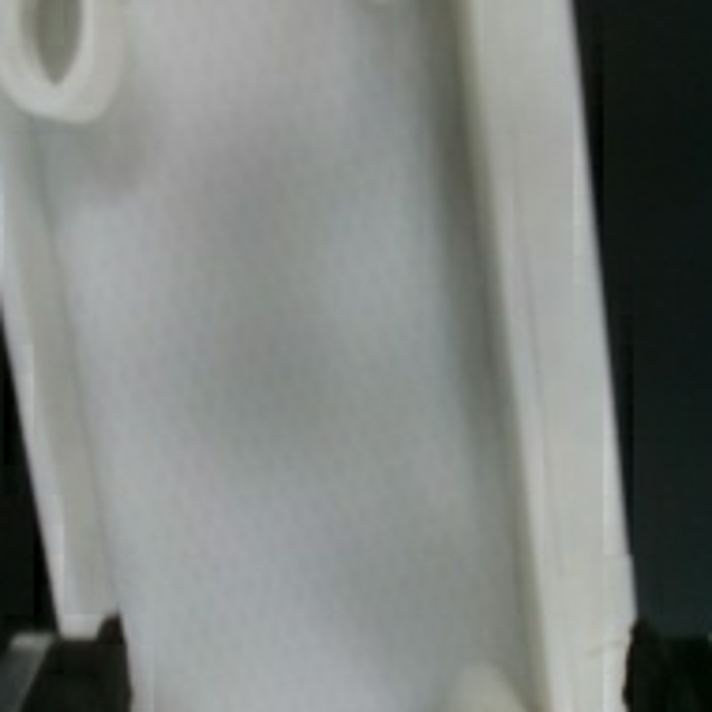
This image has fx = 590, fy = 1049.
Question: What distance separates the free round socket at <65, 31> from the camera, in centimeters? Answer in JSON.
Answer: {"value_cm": 18.5}

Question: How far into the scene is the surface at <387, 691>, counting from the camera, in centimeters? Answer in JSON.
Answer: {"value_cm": 21.0}

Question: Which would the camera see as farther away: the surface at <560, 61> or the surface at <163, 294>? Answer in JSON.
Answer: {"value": "surface at <163, 294>"}

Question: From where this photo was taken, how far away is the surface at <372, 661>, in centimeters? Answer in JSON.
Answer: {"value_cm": 20.9}

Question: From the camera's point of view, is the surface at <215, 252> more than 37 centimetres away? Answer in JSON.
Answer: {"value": false}

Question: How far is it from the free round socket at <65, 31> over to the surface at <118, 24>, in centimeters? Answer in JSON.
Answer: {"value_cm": 1.7}

